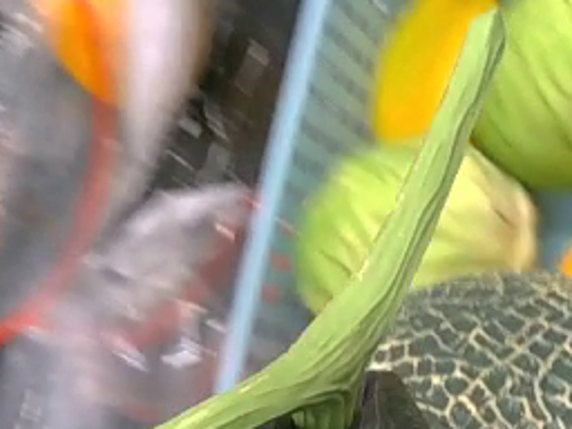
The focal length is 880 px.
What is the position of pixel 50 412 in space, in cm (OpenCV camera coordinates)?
(-12.3, 10.4, 46.8)

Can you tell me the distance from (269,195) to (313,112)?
42mm

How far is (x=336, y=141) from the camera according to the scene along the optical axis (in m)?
0.396

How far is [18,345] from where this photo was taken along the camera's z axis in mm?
536

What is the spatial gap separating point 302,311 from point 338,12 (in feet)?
0.431

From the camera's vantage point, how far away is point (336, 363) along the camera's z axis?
11.2 cm

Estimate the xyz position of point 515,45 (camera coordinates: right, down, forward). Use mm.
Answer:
(83, -61, 318)

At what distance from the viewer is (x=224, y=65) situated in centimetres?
51.6

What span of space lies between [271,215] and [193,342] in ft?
0.250

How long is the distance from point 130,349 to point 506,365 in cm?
28.4

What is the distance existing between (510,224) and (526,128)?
0.119ft

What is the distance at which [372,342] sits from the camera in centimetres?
11.5

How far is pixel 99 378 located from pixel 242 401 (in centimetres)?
33.7

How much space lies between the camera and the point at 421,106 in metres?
0.384

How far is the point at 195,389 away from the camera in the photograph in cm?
39.6

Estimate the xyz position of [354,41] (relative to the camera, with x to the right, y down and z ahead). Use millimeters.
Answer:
(31, -77, 400)

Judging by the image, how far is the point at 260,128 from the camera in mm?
490

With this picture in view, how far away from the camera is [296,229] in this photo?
377mm
